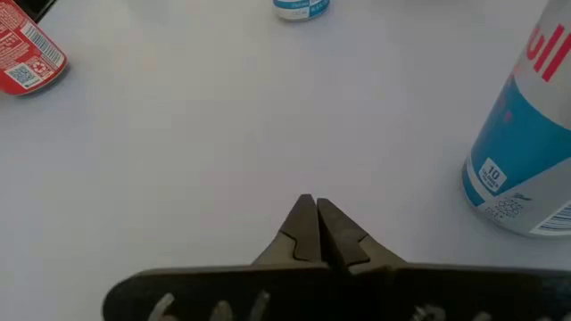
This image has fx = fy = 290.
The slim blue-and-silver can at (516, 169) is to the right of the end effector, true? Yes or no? yes
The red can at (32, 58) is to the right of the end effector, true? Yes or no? no
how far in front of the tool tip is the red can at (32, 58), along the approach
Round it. Approx. 7 inches.
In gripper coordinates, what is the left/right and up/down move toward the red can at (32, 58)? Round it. Left 10 inches; up 2 inches.
